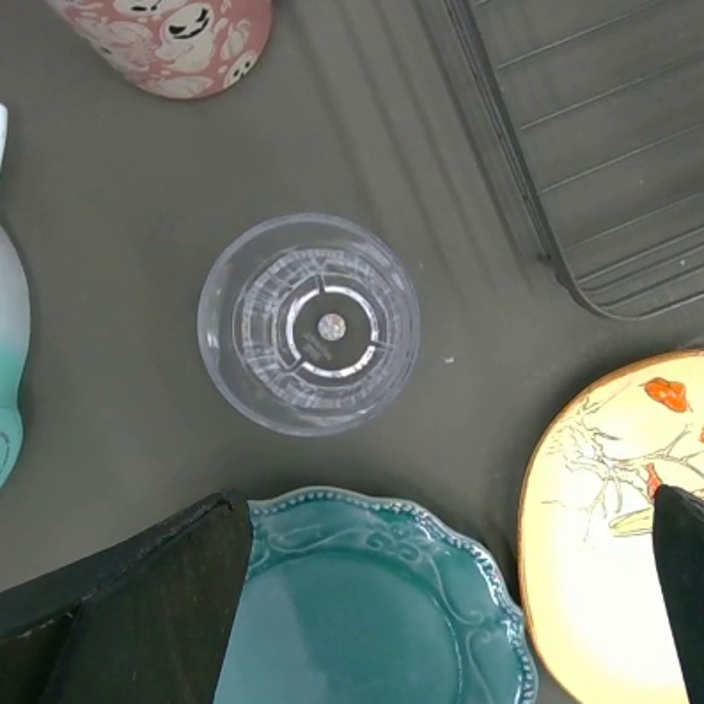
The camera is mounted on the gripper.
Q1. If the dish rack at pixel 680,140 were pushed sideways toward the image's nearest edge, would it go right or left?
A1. right

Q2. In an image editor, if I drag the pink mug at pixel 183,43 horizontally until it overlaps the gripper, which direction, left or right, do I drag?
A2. right

